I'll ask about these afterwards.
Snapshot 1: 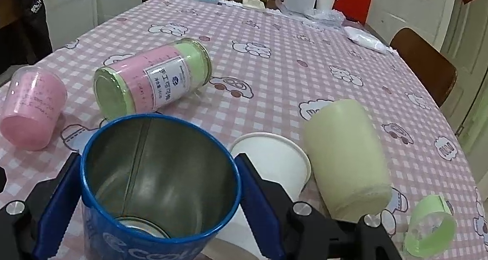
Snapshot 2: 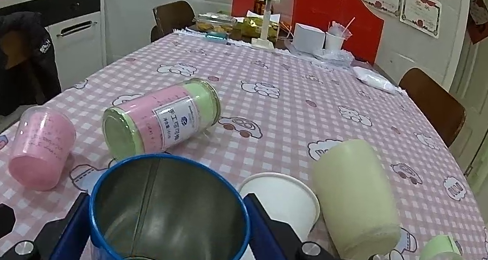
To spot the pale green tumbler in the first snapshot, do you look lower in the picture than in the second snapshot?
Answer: no
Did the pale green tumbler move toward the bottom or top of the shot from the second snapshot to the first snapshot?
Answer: top
